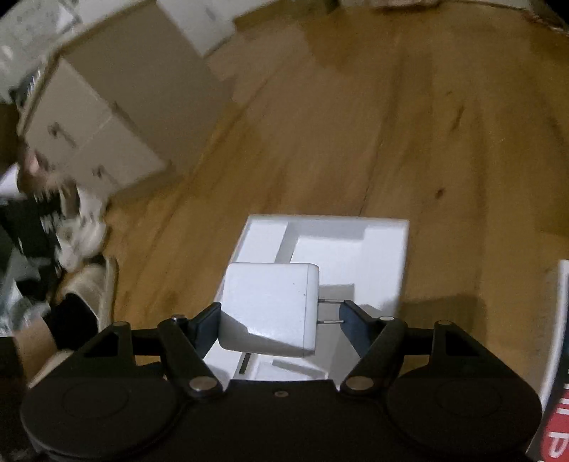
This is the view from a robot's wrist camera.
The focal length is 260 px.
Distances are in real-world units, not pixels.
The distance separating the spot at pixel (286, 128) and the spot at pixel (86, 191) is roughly 50.0 cm.
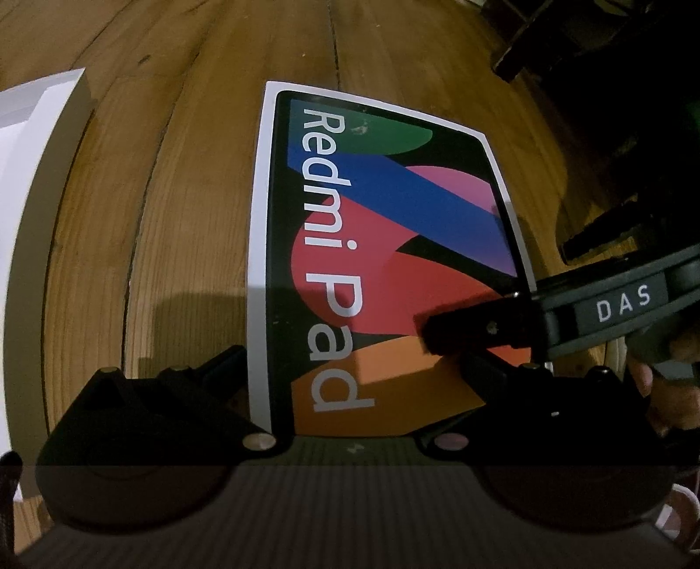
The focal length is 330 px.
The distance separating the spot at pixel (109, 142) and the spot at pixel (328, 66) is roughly 20.7 cm.
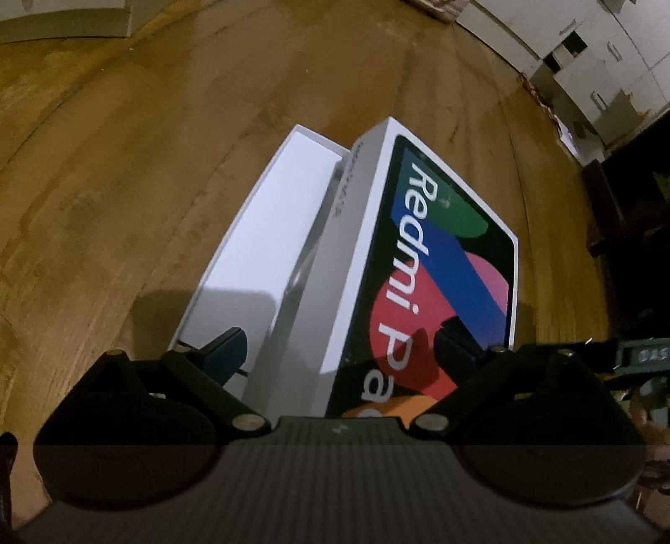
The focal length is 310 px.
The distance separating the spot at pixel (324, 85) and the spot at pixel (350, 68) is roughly 8.3 cm.
